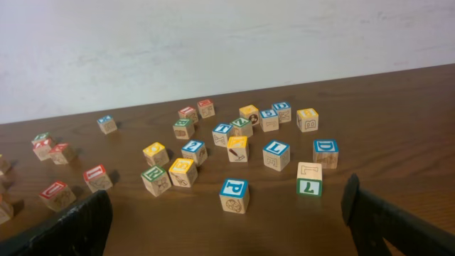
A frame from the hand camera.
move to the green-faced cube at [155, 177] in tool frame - 4.0 inches to the left, 5.2 inches down, 7.8 inches forward.
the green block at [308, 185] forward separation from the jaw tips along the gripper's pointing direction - 6.4 inches.
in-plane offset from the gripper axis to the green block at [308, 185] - 4.1 inches to the right, 4.6 inches down.
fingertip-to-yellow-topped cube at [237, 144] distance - 10.7 inches.
